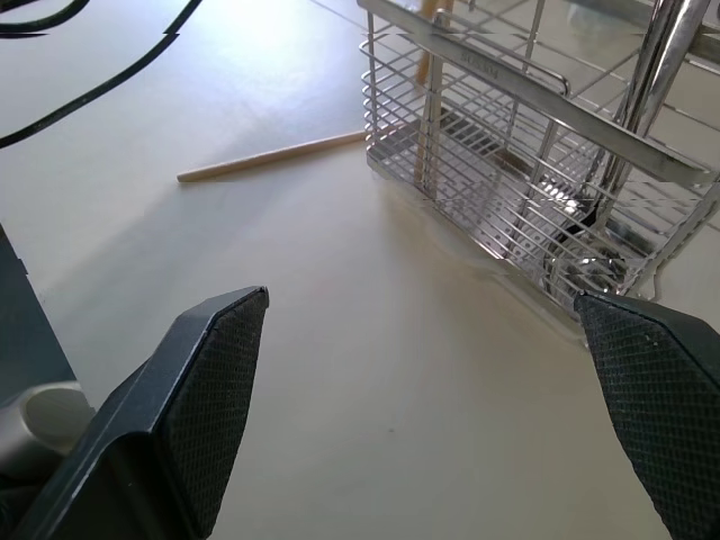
Q1. Is point (534, 239) more distant from the camera than 54 cm? (Y/N)
A1. N.

Q2. Is point (180, 180) more distant from the camera than 66 cm? (Y/N)
A2. N.

Q3. Is point (707, 340) more distant from the camera than 10 cm? (Y/N)
A3. N.

Q4. Is point (65, 333) more distant from the camera than 70 cm? (Y/N)
A4. N.

Q5. Is point (133, 182) more distant from the camera than 80 cm? (Y/N)
A5. N.

Q6. Is point (447, 60) more distant from the camera than 8.8 cm? (Y/N)
A6. Y.

Q7. Quick one: depth of point (659, 150)? Use a full sentence.
A7. The estimated depth of point (659, 150) from the camera is 15.3 cm.

